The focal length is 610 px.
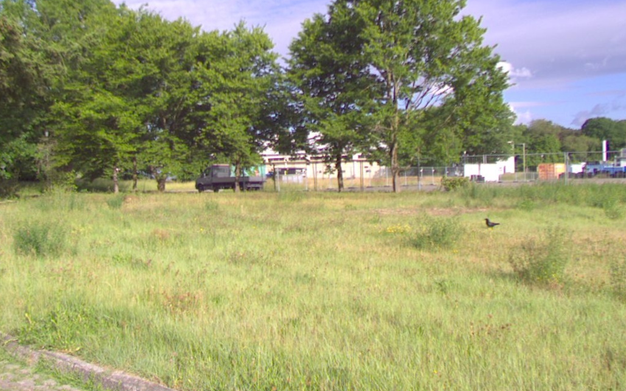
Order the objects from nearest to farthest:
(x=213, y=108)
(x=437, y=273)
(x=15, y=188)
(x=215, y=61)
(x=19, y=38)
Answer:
(x=437, y=273) < (x=19, y=38) < (x=15, y=188) < (x=215, y=61) < (x=213, y=108)

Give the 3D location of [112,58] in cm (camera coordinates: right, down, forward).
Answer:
(-1191, -791, 3467)

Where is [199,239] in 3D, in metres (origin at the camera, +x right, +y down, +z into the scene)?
(-2.24, 0.83, 11.77)

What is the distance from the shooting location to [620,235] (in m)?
12.8

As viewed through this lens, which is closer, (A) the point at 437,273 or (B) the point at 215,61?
(A) the point at 437,273

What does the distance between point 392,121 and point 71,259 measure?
64.9ft

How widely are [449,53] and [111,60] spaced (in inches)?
750

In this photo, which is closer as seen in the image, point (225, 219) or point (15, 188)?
point (225, 219)

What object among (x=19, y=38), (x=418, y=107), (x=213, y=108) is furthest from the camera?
(x=213, y=108)

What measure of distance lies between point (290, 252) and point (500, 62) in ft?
60.2

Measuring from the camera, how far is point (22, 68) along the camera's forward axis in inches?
803

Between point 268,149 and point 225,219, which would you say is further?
point 268,149

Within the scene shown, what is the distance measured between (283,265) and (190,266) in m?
1.40

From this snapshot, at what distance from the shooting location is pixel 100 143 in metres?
33.5

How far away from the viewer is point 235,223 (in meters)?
15.9

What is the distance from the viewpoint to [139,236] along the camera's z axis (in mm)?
11717

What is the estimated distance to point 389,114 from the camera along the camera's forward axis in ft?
96.0

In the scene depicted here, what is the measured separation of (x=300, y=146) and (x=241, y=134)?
11.0 ft

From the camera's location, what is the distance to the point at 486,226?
1517 centimetres

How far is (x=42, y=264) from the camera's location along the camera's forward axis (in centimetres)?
887

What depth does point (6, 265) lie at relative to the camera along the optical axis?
847 centimetres

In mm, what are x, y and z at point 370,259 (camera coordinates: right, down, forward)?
(898, 997, 10034)

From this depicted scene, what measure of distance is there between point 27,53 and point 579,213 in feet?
63.8
